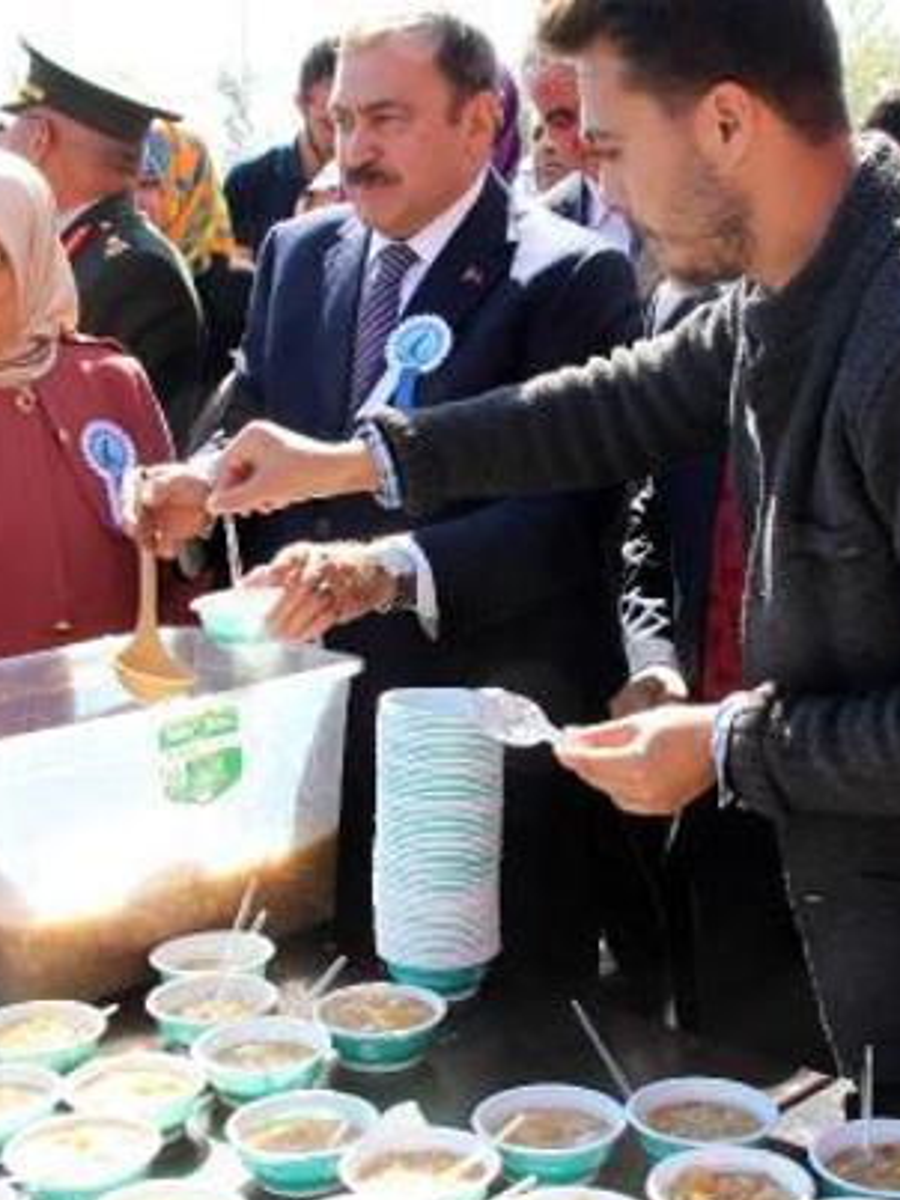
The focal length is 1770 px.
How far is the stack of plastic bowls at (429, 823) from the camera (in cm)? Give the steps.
Edge pixels: (441, 687), (435, 991)
Physical span parallel to the image plane ≈ 31.7 cm
Span in the image = √((441 - 435)² + (991 - 687)²) = 304 px
Distance = focal length · physical span / span in the image = 1770 · 31.7 / 304 = 184.6 cm
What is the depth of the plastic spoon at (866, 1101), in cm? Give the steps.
Edge pixels: (866, 1045), (866, 1156)
Physical span parallel to the image plane ≈ 9.8 cm
Span in the image = 1156 - 1045 = 111 px
Distance = focal length · physical span / span in the image = 1770 · 9.8 / 111 = 156.3 cm
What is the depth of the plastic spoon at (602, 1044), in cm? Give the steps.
Edge pixels: (572, 999), (630, 1097)
Physical span parallel to the image plane ≈ 11.0 cm
Span in the image = √((630 - 572)² + (1097 - 999)²) = 114 px
Distance = focal length · physical span / span in the image = 1770 · 11.0 / 114 = 170.8 cm
